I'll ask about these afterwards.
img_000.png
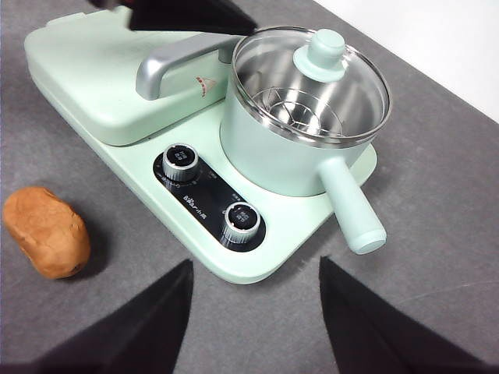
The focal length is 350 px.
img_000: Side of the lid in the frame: right.
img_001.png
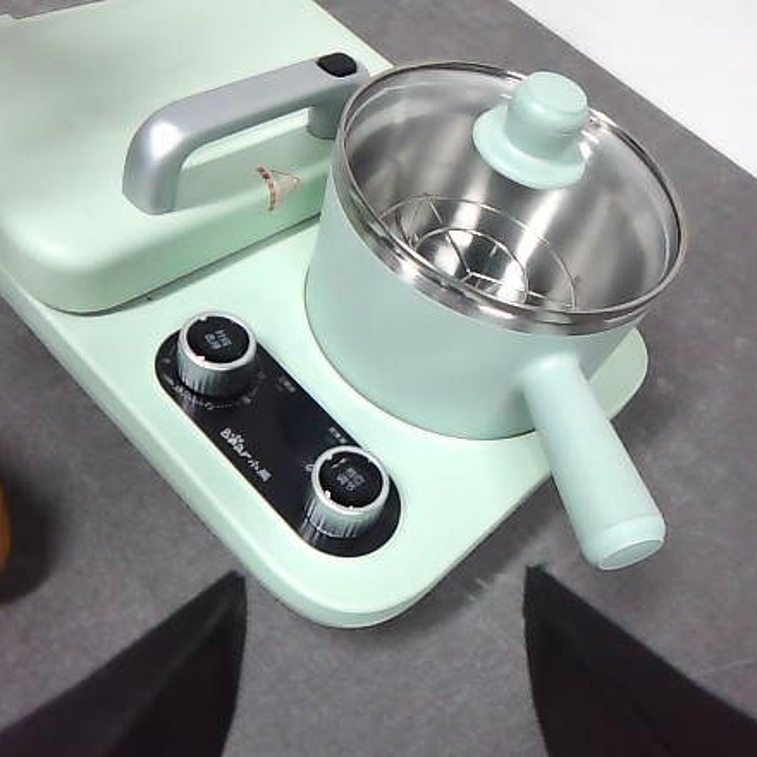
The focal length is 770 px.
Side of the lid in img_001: right.
